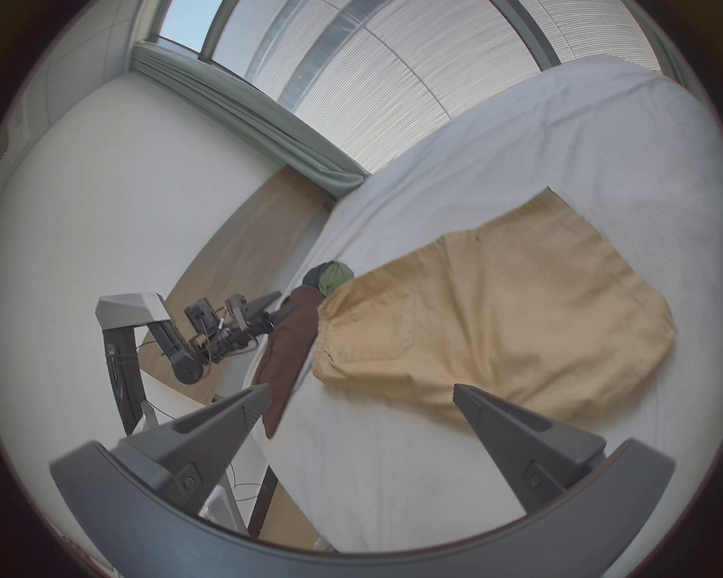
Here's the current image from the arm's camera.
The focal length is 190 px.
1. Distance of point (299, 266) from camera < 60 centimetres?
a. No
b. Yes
a.
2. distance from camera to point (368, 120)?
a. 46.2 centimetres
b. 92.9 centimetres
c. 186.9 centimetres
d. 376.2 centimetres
b.
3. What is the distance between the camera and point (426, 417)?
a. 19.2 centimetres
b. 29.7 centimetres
a.
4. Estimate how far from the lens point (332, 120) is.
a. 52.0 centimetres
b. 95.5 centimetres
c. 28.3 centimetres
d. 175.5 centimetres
b.
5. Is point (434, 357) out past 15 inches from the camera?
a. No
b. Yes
a.
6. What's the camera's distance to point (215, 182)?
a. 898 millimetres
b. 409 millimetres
a.
